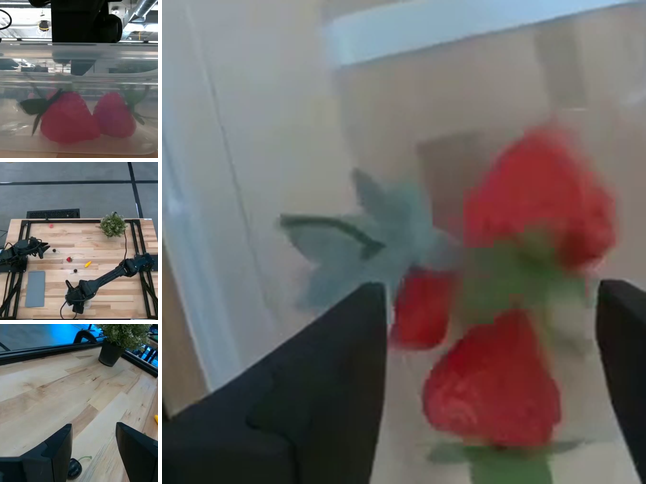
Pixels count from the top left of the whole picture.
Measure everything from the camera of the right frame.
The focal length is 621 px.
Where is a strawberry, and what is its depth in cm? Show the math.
Position in the image: (494, 381)
Opposite edges: (428, 418), (550, 368)
Size in pixels = √((550 - 428)² + (418 - 368)²) = 132 px
True size ≈ 2.9 cm
Distance = focal length · true size / size in pixels = 621 · 2.9 / 132 = 13.6 cm
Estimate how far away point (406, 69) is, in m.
0.15
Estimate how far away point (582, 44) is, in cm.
14.3
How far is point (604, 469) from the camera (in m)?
0.16
